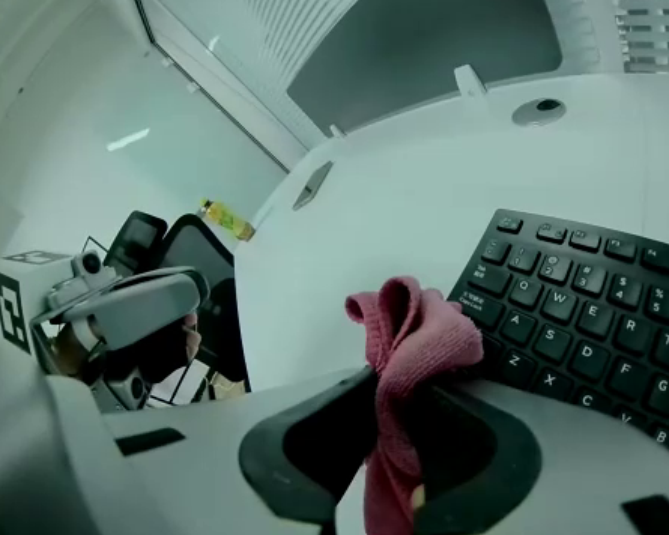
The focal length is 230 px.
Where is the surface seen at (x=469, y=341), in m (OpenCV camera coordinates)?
(0.051, 0.030, 0.075)

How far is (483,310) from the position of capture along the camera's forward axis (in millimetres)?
107

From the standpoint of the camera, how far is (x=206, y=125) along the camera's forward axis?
163.9 cm

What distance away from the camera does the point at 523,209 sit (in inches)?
5.26

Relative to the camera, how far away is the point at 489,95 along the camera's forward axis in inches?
9.88

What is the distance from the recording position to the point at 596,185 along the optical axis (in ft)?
0.295

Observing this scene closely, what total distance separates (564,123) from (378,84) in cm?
41.8

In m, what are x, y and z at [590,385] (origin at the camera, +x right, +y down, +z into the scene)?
(0.102, 0.054, 0.051)

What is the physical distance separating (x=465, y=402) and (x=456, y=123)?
36.8 centimetres

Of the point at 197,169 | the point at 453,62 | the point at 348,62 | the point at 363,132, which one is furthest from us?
the point at 197,169

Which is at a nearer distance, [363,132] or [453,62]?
[453,62]

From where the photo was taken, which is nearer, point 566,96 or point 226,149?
point 566,96

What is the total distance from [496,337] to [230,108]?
2248mm

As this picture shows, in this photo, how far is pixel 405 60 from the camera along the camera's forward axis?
317mm

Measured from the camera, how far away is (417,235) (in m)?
0.213

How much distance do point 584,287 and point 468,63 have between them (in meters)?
0.393

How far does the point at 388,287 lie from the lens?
104 millimetres

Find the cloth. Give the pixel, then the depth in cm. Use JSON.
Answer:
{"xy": [402, 380], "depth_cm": 8.2}
